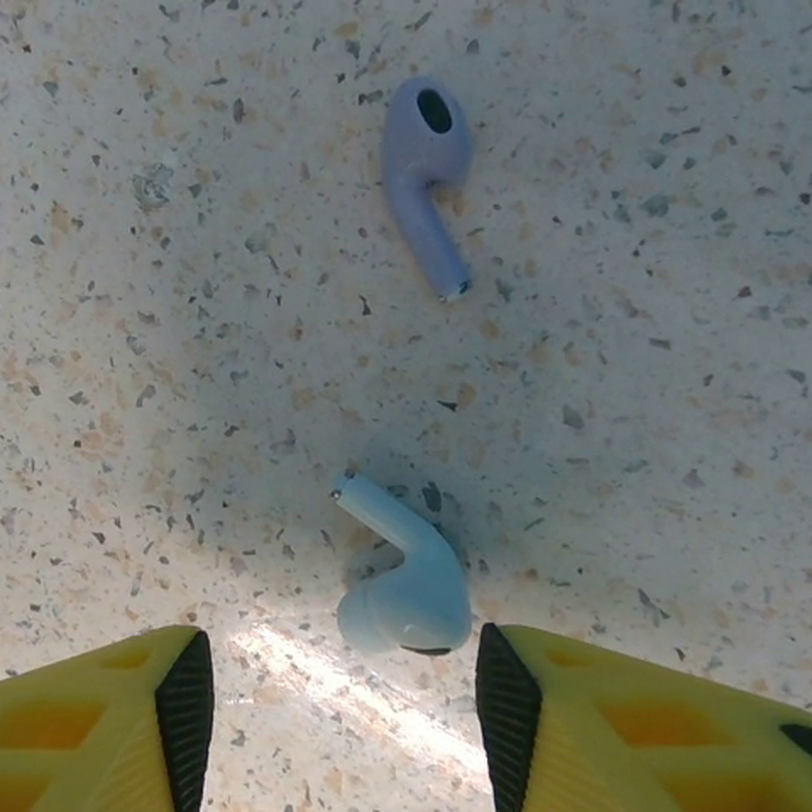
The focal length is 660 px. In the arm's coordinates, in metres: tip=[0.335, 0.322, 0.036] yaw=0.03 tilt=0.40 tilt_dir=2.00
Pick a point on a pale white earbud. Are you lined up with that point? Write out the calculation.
Pale white earbud: pixel (403, 582)
Spot straight below the gripper: (360, 609)
Offset right in the picture ≈ 0.008 m
Offset up in the picture ≈ 0.006 m
Picture right, in the arm's axes = (cos(yaw), sin(yaw)) = (cos(0.03), sin(0.03)) = (1.000, 0.030)
Picture up, in the arm's axes = (-sin(yaw), cos(yaw)) = (-0.030, 1.000)
Move = offset right × picture right + offset up × picture up = 0.008 × (1.000, 0.030) + 0.006 × (-0.030, 1.000) = (0.008, 0.006) m
Target = tip + move = (0.335, 0.322) + (0.008, 0.006) = (0.343, 0.328) m
Length of the move = √(0.008² + 0.006²) = 0.010 m
Lined up (within 0.02 m)? 0.010 < 0.02, so yes
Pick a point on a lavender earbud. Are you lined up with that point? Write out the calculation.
Lavender earbud: pixel (425, 178)
Spot straight below the gripper: (360, 609)
Offset right in the picture ≈ 0.011 m
Offset up in the picture ≈ 0.070 m
Picture right, in the arm's axes = (cos(yaw), sin(yaw)) = (cos(0.03), sin(0.03)) = (1.000, 0.030)
Picture up, in the arm's axes = (-sin(yaw), cos(yaw)) = (-0.030, 1.000)
Move = offset right × picture right + offset up × picture up = 0.011 × (1.000, 0.030) + 0.070 × (-0.030, 1.000) = (0.009, 0.070) m
Target = tip + move = (0.335, 0.322) + (0.009, 0.070) = (0.344, 0.392) m
Length of the move = √(0.009² + 0.070²) = 0.071 m
Lined up (within 0.02 m)? 0.071 ≥ 0.02, so no
